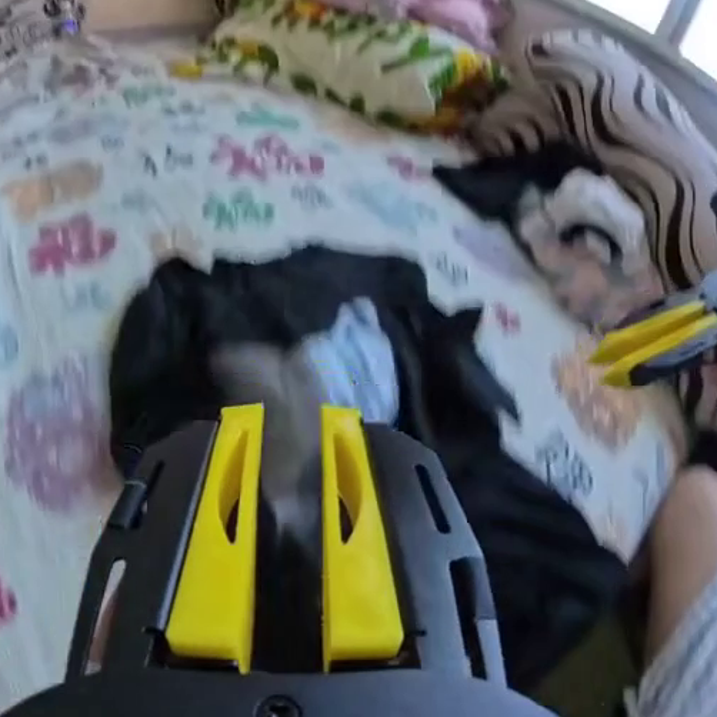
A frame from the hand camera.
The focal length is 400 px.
the spot at pixel (x=99, y=352) further than 20 cm from cam
Format: JSON
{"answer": true}
what is the distance from camera to the spot at pixel (x=562, y=380) minus the distance to the spot at pixel (x=486, y=537)
Answer in cm. Format: JSON
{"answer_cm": 17.4}
Estimate depth: the spot at pixel (x=477, y=134). Answer in cm. Format: JSON
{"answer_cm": 104.0}
Which is closer: the spot at pixel (x=230, y=236), the spot at pixel (x=467, y=229)? Format: JSON
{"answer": "spot at pixel (x=230, y=236)"}
Depth to the spot at pixel (x=106, y=460), please. Answer in cm. Format: JSON
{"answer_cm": 29.2}
How far are the spot at pixel (x=99, y=352) and the spot at pixel (x=477, y=134) from each other in cm? Format: JSON
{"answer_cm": 111.1}
